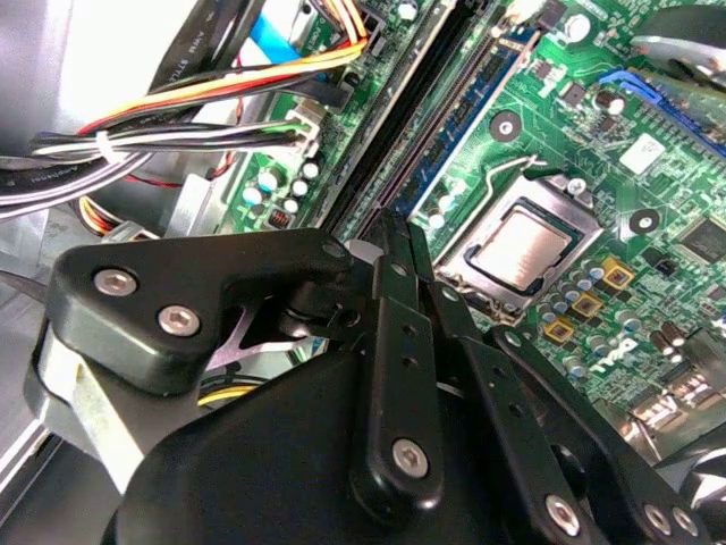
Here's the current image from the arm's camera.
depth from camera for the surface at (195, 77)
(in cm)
~12.1cm
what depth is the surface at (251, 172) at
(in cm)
~18.7cm
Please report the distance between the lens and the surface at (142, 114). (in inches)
~5.0in
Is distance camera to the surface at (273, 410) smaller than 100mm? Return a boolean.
true
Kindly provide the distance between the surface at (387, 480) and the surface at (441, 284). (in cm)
~8.1cm
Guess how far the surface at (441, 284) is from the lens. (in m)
~0.136m
